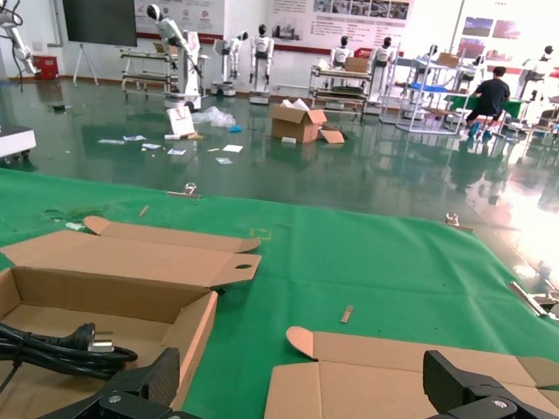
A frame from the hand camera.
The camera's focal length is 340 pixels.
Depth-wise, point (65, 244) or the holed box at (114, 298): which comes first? holed box at (114, 298)
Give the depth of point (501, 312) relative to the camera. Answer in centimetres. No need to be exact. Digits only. 47
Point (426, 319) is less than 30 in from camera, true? Yes.
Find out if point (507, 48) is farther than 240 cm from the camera Yes.
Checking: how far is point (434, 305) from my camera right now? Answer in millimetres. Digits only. 474
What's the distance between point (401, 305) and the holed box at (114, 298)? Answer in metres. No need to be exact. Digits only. 0.37
